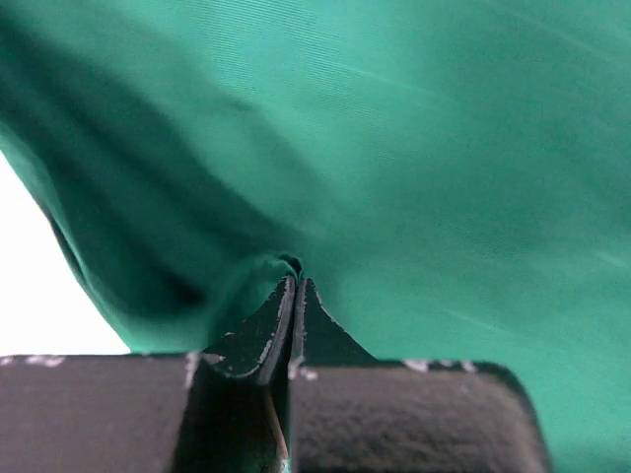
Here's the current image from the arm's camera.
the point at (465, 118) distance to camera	12 cm
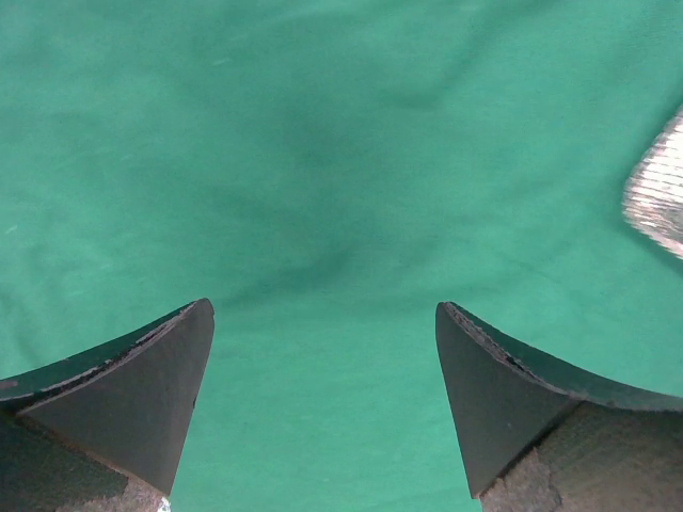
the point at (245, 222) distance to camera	24 cm
